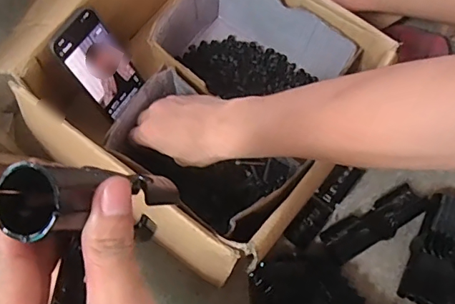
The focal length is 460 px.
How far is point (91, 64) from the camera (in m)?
0.550
